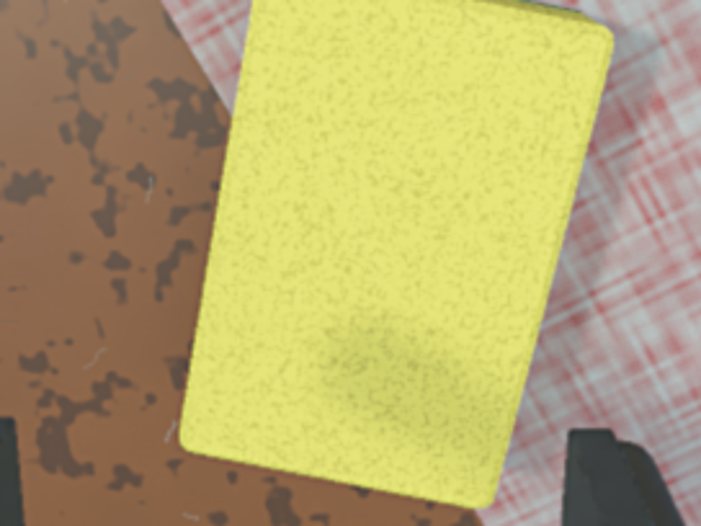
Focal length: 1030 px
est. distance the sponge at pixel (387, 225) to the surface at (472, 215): 1.8 cm
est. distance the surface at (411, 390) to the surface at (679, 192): 8.1 cm
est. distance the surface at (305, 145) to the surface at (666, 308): 10.4 cm
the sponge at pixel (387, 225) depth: 22.1 cm
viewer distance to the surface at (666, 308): 25.8 cm
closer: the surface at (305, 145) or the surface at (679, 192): the surface at (305, 145)
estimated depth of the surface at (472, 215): 21.9 cm
